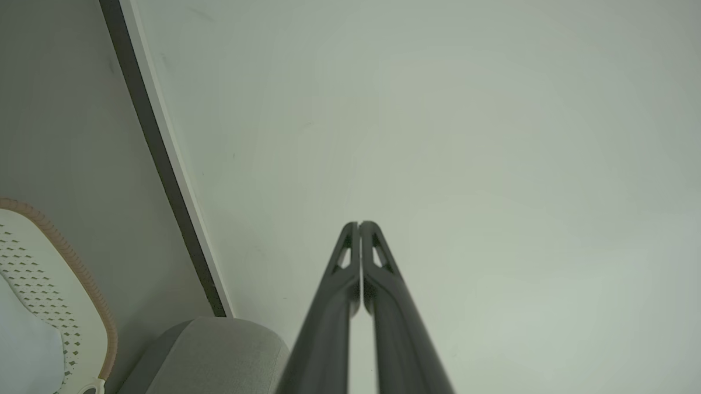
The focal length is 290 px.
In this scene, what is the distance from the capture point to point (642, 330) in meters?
0.908

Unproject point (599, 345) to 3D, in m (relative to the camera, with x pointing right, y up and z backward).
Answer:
(0.892, -0.531, -0.953)

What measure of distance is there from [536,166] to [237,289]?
35.90 inches

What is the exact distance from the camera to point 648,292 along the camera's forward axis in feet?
2.681

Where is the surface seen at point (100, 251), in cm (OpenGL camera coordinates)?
(-48.9, -10.7, -54.1)

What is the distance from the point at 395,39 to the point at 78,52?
22.54 inches

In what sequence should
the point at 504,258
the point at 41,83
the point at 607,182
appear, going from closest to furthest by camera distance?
the point at 41,83
the point at 607,182
the point at 504,258

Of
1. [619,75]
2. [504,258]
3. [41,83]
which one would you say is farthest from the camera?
[504,258]

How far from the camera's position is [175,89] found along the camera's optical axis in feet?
1.991

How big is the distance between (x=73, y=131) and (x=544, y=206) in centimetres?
100.6

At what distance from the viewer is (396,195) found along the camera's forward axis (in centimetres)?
71.0

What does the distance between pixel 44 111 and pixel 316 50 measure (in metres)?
0.465

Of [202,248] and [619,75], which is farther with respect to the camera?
[202,248]

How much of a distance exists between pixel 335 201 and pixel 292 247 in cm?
19.9

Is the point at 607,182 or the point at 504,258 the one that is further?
the point at 504,258

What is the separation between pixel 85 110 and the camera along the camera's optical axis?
51.1cm

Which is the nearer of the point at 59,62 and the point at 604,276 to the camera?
the point at 59,62

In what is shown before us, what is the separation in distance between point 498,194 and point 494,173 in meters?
0.062

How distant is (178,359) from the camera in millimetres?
569

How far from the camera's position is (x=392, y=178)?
0.688 m

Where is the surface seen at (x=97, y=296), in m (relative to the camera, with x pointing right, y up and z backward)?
(-0.333, -0.130, -0.361)

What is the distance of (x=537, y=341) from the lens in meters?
0.959

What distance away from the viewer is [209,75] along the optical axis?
591mm
